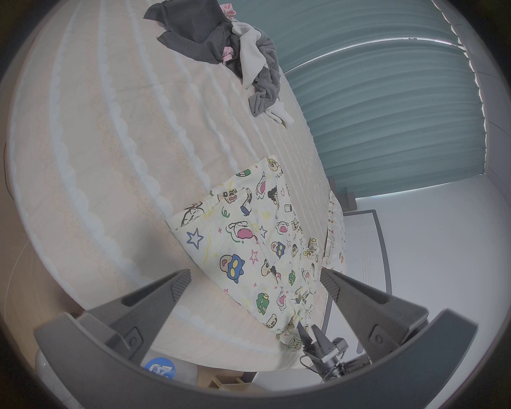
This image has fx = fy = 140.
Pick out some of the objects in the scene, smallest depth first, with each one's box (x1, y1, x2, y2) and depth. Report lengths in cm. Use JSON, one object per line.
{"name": "white cartoon print cloth", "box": [167, 156, 320, 350], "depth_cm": 24.1}
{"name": "dark gray clothing", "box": [249, 28, 280, 117], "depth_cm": 34.7}
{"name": "white cartoon print cloth", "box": [322, 190, 346, 274], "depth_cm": 68.7}

